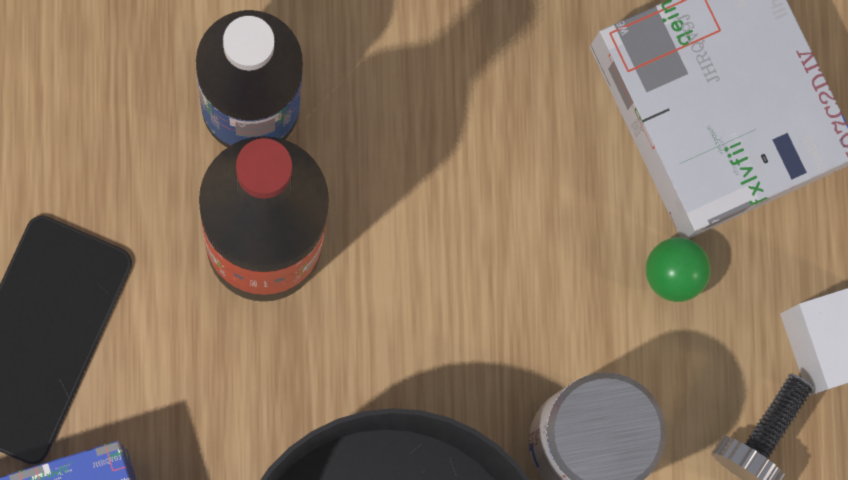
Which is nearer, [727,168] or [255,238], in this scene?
[255,238]

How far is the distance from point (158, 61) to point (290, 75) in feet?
0.56

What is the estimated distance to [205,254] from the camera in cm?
157.2

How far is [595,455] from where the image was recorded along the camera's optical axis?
1.46m

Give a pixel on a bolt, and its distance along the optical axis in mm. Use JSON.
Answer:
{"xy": [764, 435], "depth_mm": 1549}

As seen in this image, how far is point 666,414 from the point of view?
157.7 cm

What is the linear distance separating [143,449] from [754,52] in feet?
1.57

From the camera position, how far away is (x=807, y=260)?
5.244 feet

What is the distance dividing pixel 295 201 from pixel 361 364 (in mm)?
244

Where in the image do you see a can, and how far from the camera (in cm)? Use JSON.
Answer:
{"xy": [598, 431], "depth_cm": 146.2}

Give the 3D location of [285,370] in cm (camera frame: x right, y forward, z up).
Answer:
(-9.1, 156.4, -8.6)

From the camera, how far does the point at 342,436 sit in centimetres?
155.3

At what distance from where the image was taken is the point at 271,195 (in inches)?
50.66

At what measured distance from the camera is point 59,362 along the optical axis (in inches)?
60.91

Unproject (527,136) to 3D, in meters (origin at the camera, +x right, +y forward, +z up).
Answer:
(0.070, 1.598, 0.070)

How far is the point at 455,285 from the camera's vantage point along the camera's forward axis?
1.58 meters

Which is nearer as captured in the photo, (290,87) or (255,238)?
(255,238)

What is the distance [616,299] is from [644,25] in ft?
0.60
